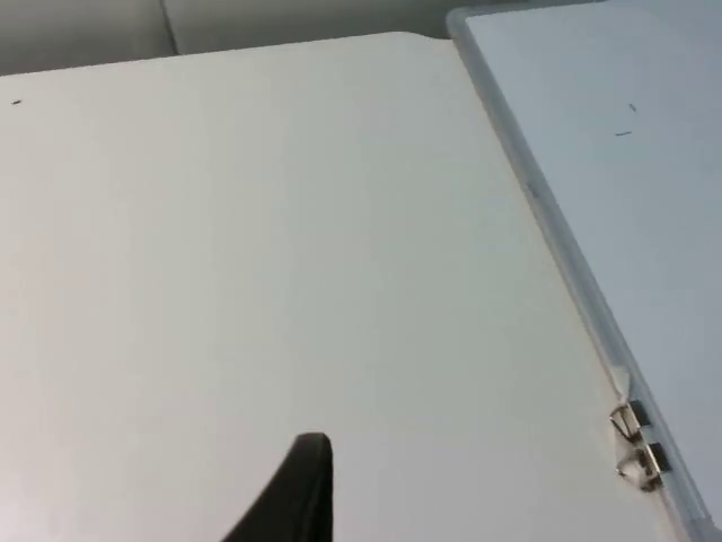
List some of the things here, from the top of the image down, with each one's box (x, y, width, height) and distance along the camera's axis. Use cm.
whiteboard: [467, 0, 255, 519]; 64.5 cm
whiteboard: [0, 34, 664, 508]; 53.9 cm
metal binder clip: [609, 400, 42, 44]; 43.5 cm
metal binder clip: [616, 443, 54, 49]; 41.5 cm

